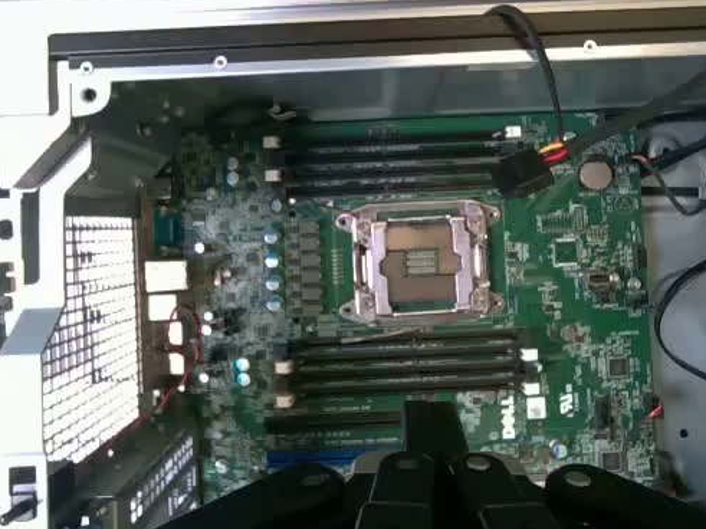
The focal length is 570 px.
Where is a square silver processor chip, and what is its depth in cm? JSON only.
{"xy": [422, 270], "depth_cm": 35.8}
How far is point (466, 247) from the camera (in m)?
0.355
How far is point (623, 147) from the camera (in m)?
0.363
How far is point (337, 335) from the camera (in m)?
0.357
